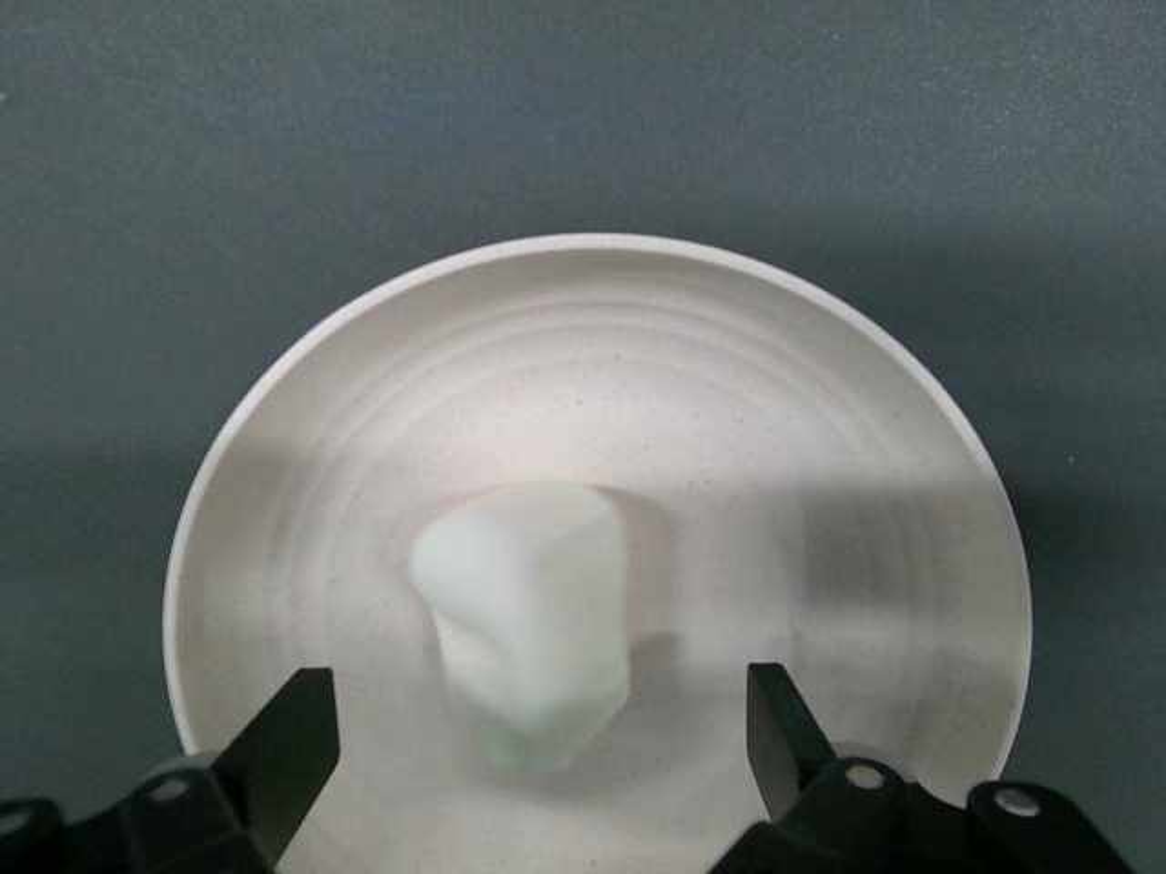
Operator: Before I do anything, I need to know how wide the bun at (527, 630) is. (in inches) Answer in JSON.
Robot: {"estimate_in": 2.0}
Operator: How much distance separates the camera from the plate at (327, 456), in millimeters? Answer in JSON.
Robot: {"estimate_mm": 168}
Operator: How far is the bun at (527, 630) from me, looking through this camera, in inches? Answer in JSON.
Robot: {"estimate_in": 7.2}
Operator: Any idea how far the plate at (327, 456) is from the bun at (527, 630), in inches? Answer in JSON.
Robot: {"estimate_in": 2.6}
